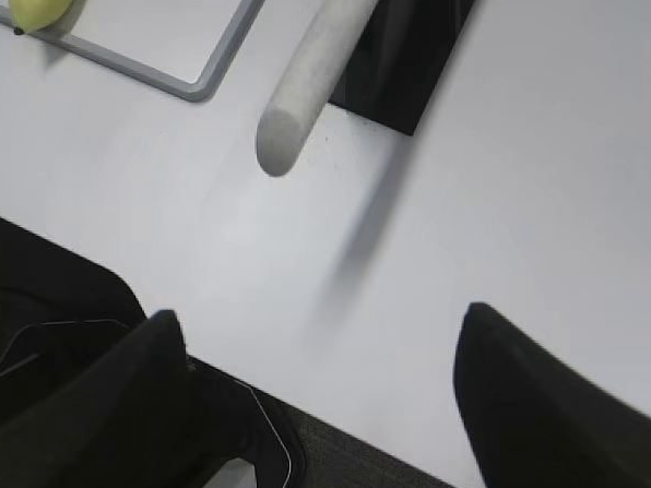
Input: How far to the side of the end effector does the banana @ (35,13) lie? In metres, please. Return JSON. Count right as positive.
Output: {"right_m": -0.177}
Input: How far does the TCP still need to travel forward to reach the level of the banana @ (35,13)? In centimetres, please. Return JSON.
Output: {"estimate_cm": 27.8}
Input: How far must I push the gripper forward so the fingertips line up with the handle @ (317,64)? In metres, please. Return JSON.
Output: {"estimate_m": 0.114}
